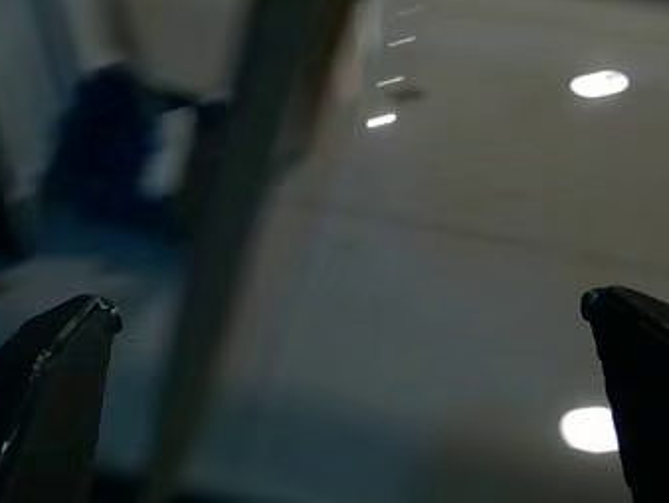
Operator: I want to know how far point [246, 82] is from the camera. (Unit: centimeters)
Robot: 47.3 cm
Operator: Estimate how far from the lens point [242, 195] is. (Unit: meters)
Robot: 0.526 m
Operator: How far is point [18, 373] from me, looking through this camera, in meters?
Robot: 0.085 m
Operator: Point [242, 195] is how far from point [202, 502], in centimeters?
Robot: 48.2 cm
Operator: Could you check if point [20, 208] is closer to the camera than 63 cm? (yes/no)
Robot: No
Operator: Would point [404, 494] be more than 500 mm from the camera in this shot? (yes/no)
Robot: Yes
